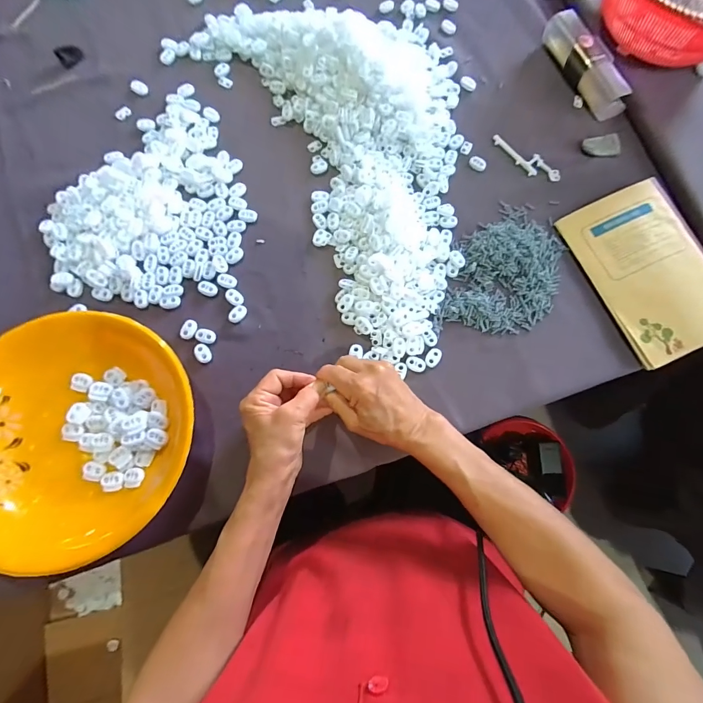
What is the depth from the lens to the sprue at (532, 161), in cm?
47.7
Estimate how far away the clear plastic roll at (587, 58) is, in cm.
49.8
